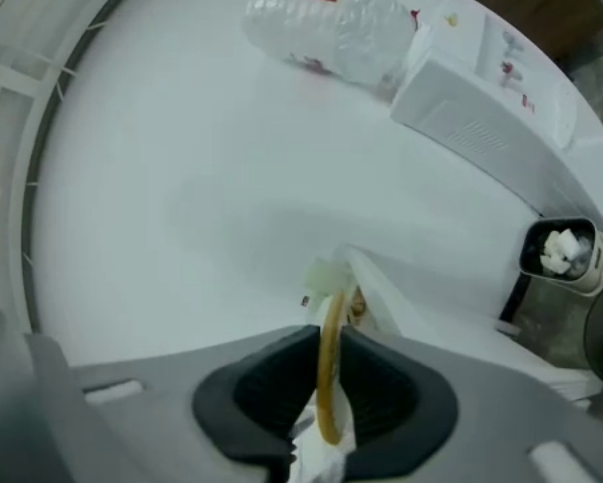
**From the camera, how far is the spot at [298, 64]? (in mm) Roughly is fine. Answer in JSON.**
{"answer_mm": 508}

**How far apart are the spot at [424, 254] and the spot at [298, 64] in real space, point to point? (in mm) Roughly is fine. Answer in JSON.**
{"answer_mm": 722}

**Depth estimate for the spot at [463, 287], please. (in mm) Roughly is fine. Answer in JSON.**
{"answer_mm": 537}

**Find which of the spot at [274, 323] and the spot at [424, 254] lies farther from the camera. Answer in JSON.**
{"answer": "spot at [274, 323]"}

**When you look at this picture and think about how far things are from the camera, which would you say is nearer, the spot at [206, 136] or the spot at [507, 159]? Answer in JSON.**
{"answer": "spot at [507, 159]"}

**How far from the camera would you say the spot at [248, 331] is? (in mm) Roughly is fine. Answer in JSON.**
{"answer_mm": 646}

